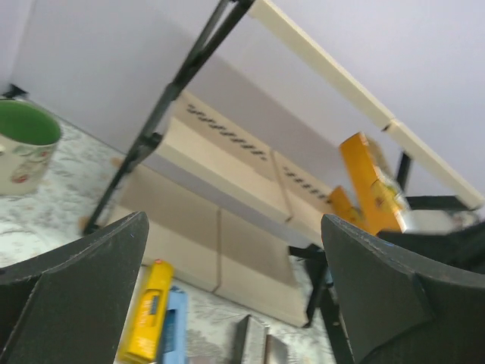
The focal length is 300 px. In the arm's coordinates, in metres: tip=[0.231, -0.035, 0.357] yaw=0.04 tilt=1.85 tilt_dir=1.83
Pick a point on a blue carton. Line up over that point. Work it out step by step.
Blue carton: at (172, 348)
Where the gripper would land: below the picture
Error right in the picture ≈ 0.119 m
Error up in the picture ≈ 0.118 m
Picture right, in the arm's axes = (cos(yaw), sin(yaw)) = (cos(0.04), sin(0.04)) = (0.999, 0.040)
Picture up, in the arm's axes = (-sin(yaw), cos(yaw)) = (-0.040, 0.999)
Move = error right · picture right + error up · picture up = 0.119 · (0.999, 0.040) + 0.118 · (-0.040, 0.999) = (0.114, 0.123) m
Target = tip + move = (0.231, -0.035) + (0.114, 0.123) = (0.345, 0.088) m
Length of the move = √(0.114² + 0.123²) = 0.168 m
Lined up before the move (within 0.02 m)? 0.168 ≥ 0.02, so no
